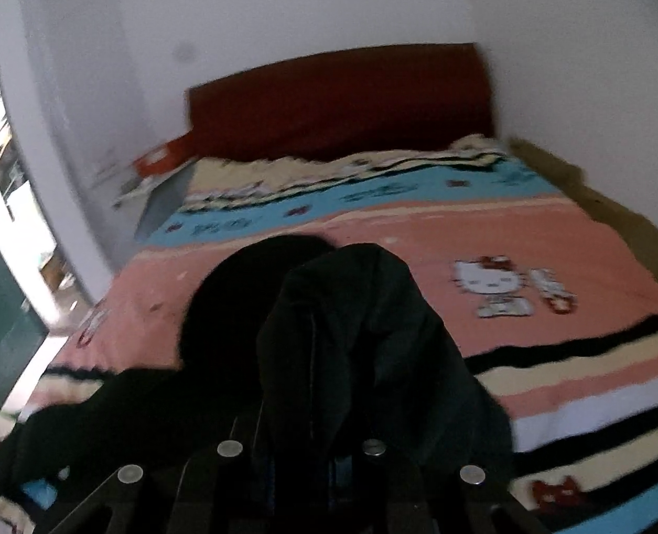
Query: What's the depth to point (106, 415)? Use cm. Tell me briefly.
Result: In camera coordinates, point (106, 415) has a depth of 36.0 cm.
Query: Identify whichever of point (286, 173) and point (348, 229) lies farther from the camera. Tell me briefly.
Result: Comparing how far point (286, 173) and point (348, 229) are from the camera, the farther is point (286, 173).
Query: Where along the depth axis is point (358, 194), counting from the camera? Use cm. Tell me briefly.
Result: Looking through the camera, point (358, 194) is about 107.0 cm away.
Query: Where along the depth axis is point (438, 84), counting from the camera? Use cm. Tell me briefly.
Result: The range from the camera to point (438, 84) is 127.7 cm.
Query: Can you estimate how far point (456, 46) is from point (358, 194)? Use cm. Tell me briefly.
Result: The segment joining point (358, 194) and point (456, 46) has a length of 97.4 cm.
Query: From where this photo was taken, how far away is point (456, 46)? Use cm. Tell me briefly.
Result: Point (456, 46) sits 118.8 cm from the camera.
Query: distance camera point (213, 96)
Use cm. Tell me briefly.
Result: The depth of point (213, 96) is 136.3 cm.
